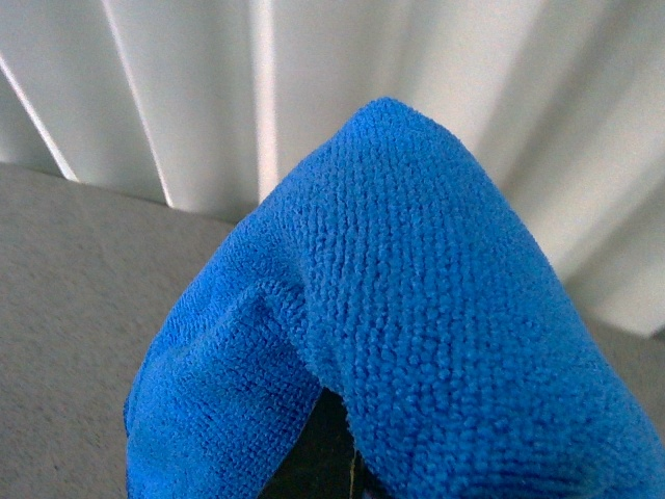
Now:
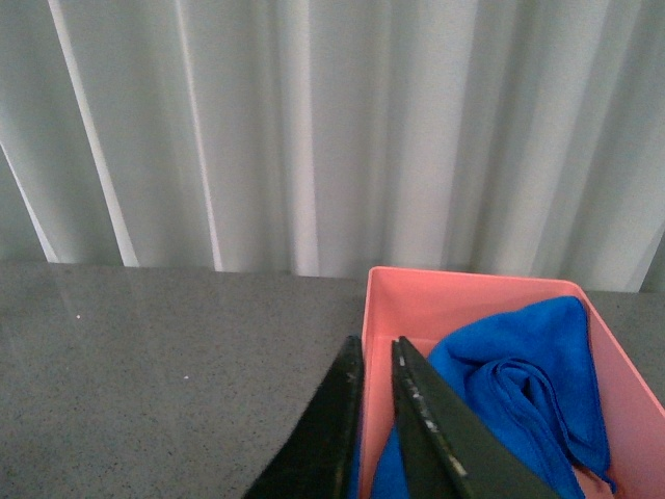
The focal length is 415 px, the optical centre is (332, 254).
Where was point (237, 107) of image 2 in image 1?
[170, 28]
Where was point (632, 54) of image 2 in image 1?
out of view
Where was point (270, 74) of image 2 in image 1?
out of view
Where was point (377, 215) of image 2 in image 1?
hidden
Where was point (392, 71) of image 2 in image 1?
[399, 17]
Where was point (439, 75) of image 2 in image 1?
[463, 50]
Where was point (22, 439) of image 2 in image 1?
out of view
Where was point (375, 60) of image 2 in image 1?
out of view
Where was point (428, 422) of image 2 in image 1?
on the gripper
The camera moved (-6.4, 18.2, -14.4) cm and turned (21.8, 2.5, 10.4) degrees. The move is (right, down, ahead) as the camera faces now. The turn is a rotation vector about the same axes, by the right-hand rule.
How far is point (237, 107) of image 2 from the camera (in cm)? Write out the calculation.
Same point in image 1: (170, 28)
Lens distortion: small
Corrected for the turn = (170, 28) rotated by (-21.8, -2.5, -10.4) degrees = (146, 232)
Parallax in y = 232 - 107 = 125 px
Pixels from centre = 232 - 254 = -22 px
Depth = (focal length * move down - pixels from centre * move ahead) / parallax = (415 * 18.2 - (-22) * (-14.4)) / 125 = (7553 - 316.8) / 125 = 7236.2 / 125 = 57.9 cm
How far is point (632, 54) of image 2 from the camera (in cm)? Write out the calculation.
Same point in image 1: out of view, so can't triangulate
Depth ≈ 50.8 cm
